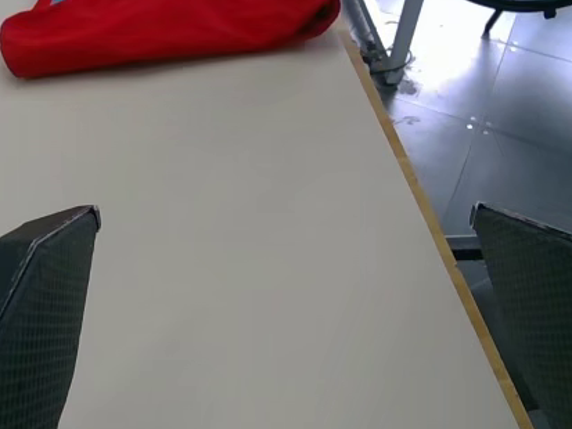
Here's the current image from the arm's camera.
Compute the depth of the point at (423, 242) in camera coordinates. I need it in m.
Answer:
around 0.271 m
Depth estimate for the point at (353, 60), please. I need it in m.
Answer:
around 0.374 m
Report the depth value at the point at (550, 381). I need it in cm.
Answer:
around 8.7 cm
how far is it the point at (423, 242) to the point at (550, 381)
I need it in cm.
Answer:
around 18.6 cm
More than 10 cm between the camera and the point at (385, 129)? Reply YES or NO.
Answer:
YES
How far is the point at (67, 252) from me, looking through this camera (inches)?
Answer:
around 3.2 in
